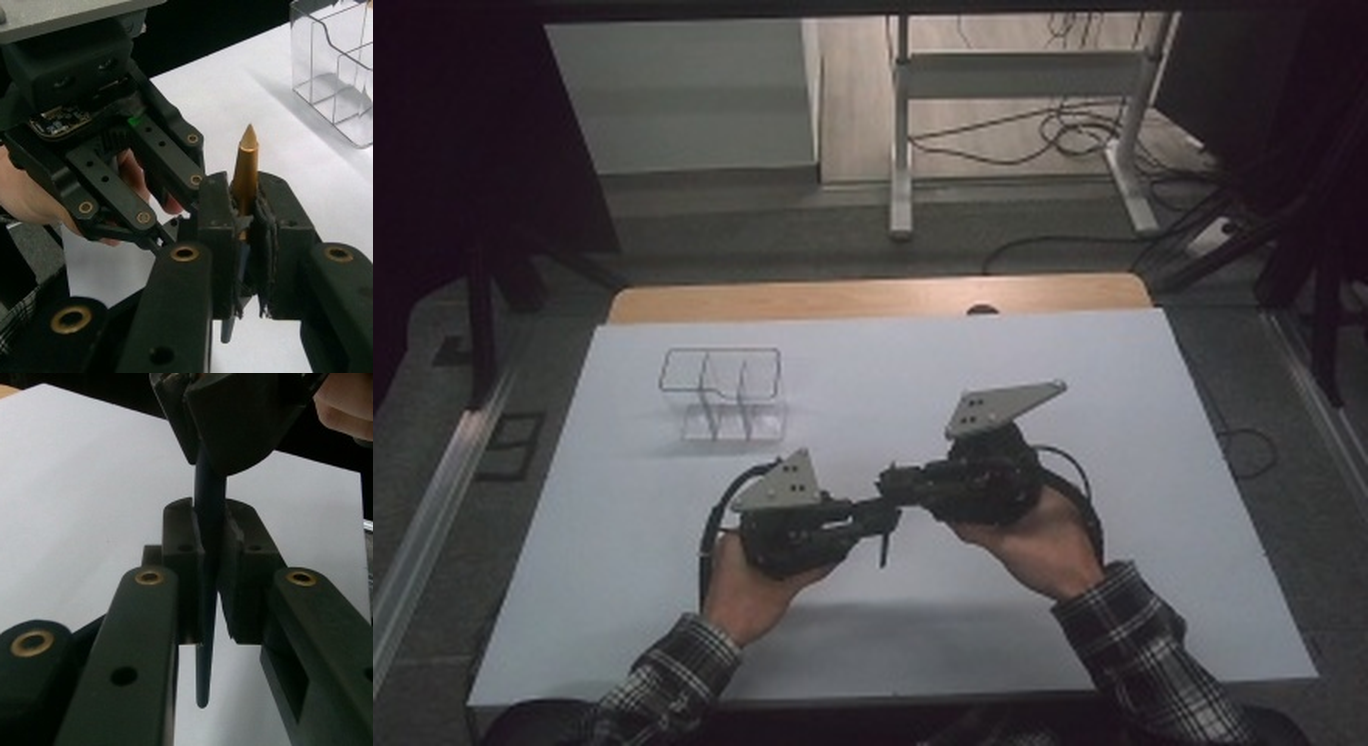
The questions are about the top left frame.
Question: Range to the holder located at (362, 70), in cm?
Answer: I'd say 26 centimeters.

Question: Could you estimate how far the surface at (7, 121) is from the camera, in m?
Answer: Somewhere near 0.15 meters.

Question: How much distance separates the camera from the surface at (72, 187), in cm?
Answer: The camera is 13 centimeters from the surface at (72, 187).

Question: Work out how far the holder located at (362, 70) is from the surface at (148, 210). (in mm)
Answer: 224 millimeters

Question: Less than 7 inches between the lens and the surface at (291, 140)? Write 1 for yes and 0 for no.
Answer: 0

